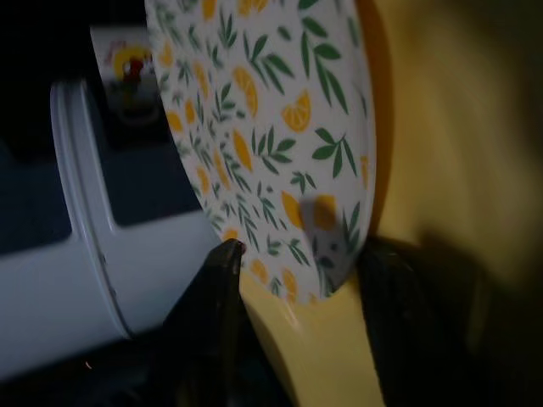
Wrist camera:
* **depth of the yellow plate at x=441, y=127:** 0.073 meters
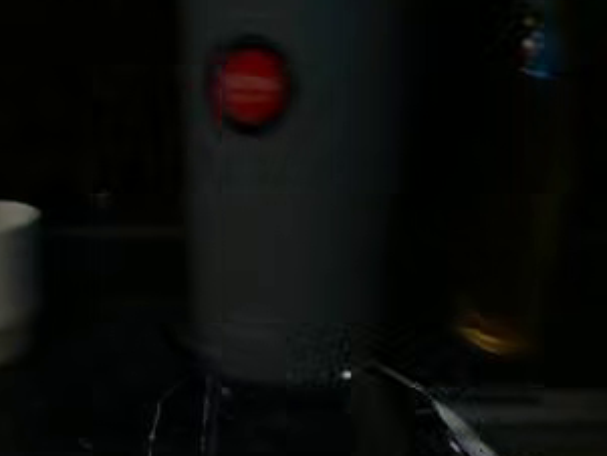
* **depth of the grey canister at x=285, y=130:** 0.393 meters
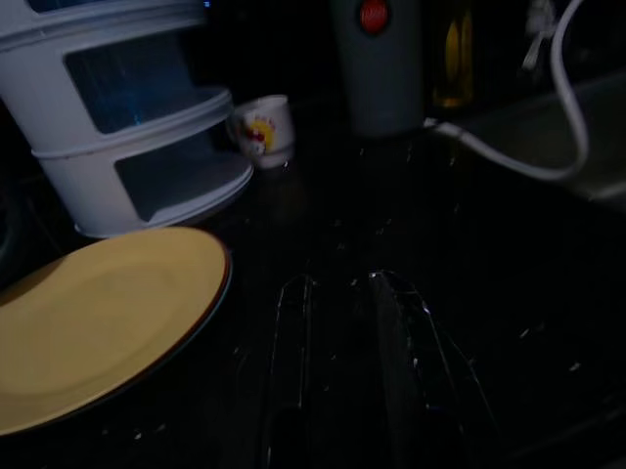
* **depth of the yellow plate at x=94, y=314:** 0.310 meters
